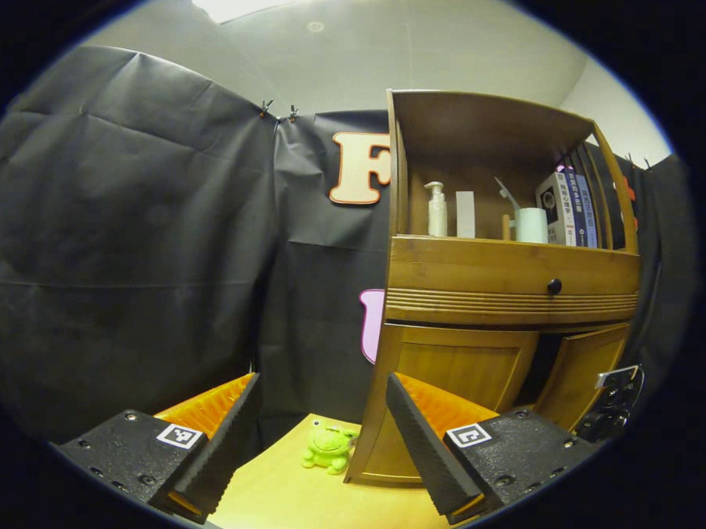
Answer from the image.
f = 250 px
camera-to-point (531, 339) distance:
320 millimetres
point (279, 271) z-depth:
838 millimetres
point (387, 331) distance from point (464, 245):
199 millimetres
distance camera to point (283, 325):
819 millimetres
point (407, 117) distance from lens:
578 millimetres
camera-nearest of point (340, 204) and point (464, 245):
point (464, 245)
viewer distance to point (387, 331):
393 millimetres
